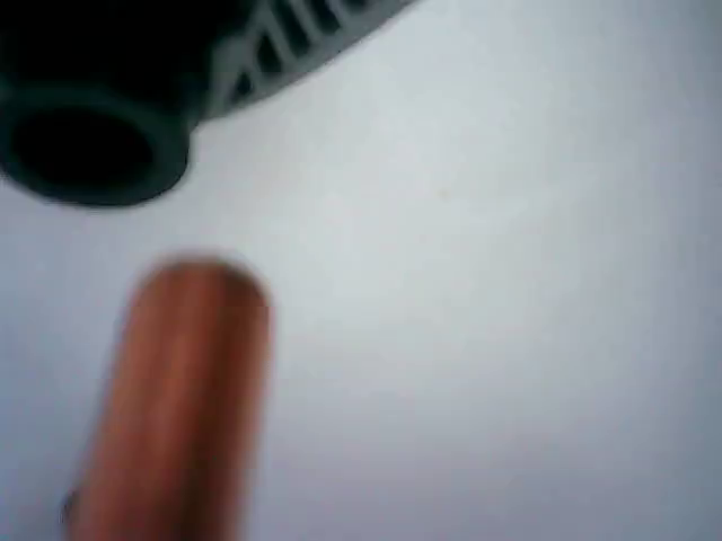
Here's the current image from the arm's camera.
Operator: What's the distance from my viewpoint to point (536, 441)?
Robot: 18.6 centimeters
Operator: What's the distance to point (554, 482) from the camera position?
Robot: 17.9 centimeters
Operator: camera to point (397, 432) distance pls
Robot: 18.8 centimeters
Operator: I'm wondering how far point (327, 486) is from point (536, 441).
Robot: 7.7 centimeters
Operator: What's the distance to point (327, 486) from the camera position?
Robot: 17.9 centimeters
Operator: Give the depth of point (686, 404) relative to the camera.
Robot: 19.0 centimeters
